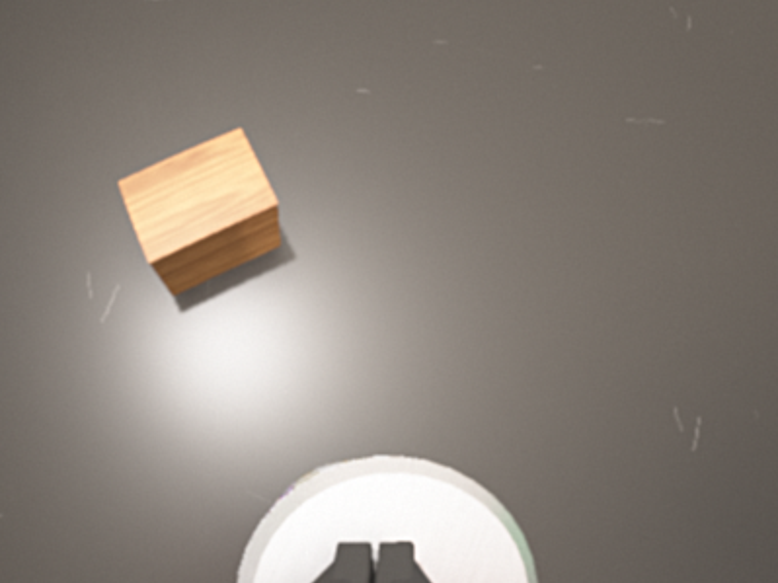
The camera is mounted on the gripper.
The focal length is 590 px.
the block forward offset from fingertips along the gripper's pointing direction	5 inches.
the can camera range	5 inches.
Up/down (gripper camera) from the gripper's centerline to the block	Up.
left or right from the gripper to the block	Left.
